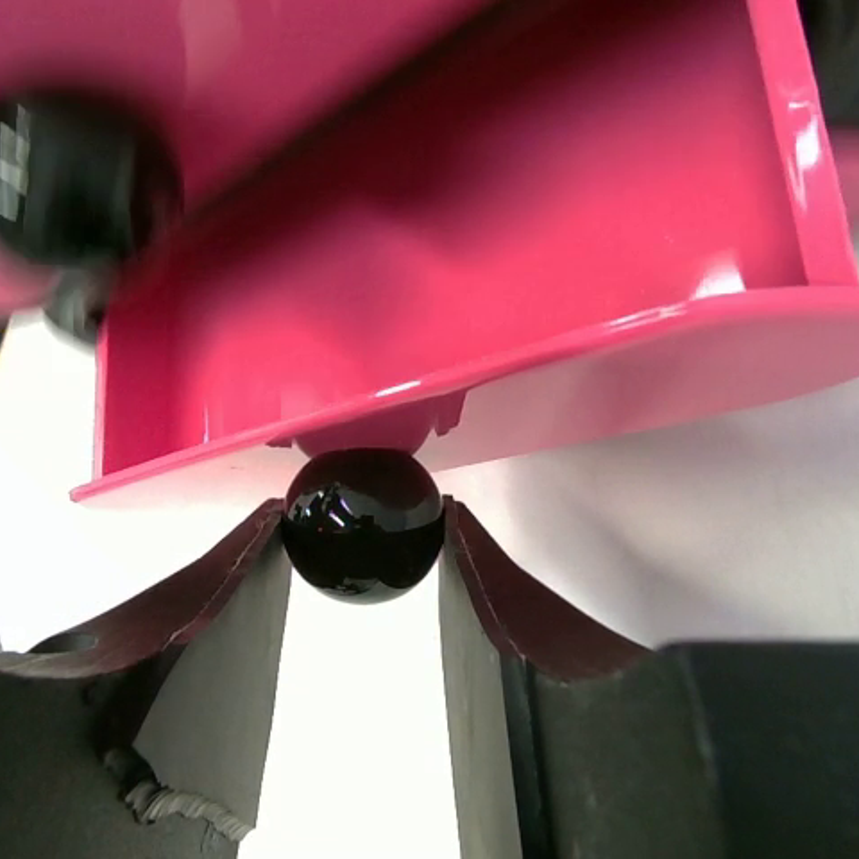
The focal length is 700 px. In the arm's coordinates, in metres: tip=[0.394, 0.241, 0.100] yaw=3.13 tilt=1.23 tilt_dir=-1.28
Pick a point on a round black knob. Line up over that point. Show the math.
Round black knob: pixel (362, 509)
Where the gripper would land: (548, 543)
Error right in the picture ≈ 0.020 m (measured in the arm's xy plane; from this camera angle, the point appears left of the landing spot)
Error up in the picture ≈ -0.002 m
Picture right, in the arm's axes = (cos(yaw), sin(yaw)) = (cos(3.13), sin(3.13)) = (-1.000, 0.012)
Picture up, in the arm's axes = (-sin(yaw), cos(yaw)) = (-0.012, -1.000)
Move = error right * picture right + error up * picture up = 0.020 * (-1.000, 0.012) + (-0.002) * (-0.012, -1.000) = (-0.020, 0.002) m
Goal = tip + move = (0.394, 0.241) + (-0.020, 0.002) = (0.374, 0.243) m
Distance to move = sqrt((-0.020)^2 + 0.002^2) = 0.02010 m
Lined up before moving (within 0.02 m)? 0.02010 >= 0.02, so no
